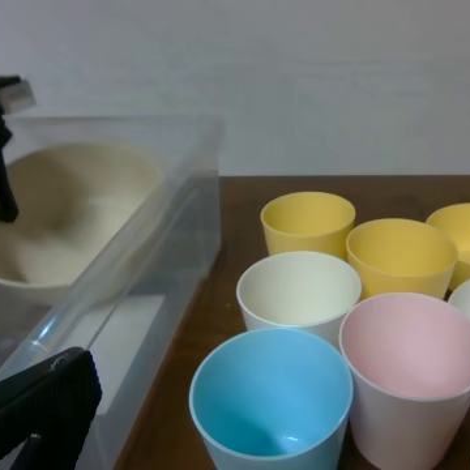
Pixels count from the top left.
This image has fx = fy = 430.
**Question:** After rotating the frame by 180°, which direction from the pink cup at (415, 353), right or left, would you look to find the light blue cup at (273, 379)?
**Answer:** Right.

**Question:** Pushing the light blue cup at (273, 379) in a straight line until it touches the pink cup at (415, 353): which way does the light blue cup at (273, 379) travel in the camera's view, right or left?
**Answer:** Right.

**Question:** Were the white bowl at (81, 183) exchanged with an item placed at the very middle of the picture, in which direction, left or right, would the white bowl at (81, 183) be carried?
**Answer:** Right.

